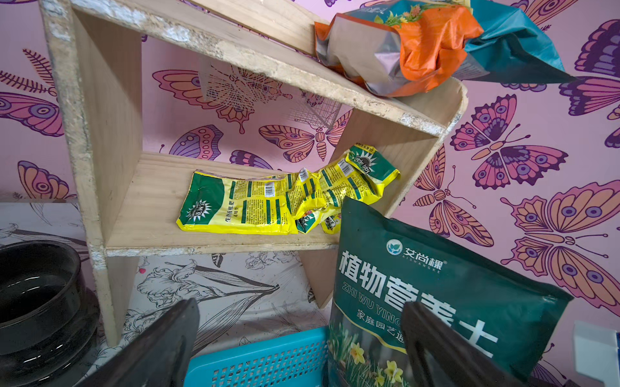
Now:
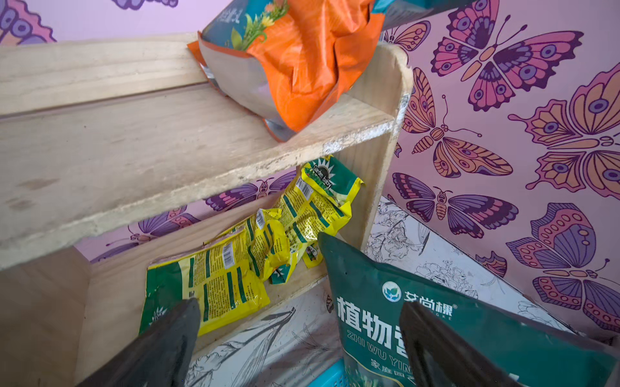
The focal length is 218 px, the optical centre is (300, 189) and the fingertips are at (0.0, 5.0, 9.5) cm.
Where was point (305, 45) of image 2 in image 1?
[423, 42]
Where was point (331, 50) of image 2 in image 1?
[438, 51]
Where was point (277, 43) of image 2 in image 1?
[406, 33]
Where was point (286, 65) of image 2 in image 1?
[407, 47]
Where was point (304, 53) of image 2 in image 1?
[420, 46]
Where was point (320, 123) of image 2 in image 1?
[398, 105]
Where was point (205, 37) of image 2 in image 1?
[348, 16]
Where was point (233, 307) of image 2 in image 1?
[269, 223]
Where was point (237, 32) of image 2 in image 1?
[380, 18]
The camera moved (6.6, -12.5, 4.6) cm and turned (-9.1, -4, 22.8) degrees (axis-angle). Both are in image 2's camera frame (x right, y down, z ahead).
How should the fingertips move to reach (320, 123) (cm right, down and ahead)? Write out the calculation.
Same point in image 1: (398, 105)
Lens distortion: small
With the camera's turn undone = (398, 105) rotated by (9.1, 4, -22.8) degrees = (374, 20)
Disparity in y = 20 − 123 = -103 px
Pixels from centre = 20 − 189 = -169 px
Depth = (focal length × move down − pixels from centre × move ahead) ÷ disparity = (218 × (-12.5) − (-169) × 4.6) ÷ (-103) = (-2725 − (-777.4)) ÷ (-103) = -1947.6 ÷ (-103) = 18.9 cm
Right of the camera ≈ 1.7 cm
Down from the camera ≈ -5.4 cm
From the fingertips = (right, down, depth) − fingertips = (1.7, -5.4, 18.9) − (0.0, 5.0, 9.5) = (1.7, -10.4, 9.4) cm
Is that point where the fingertips would close? no
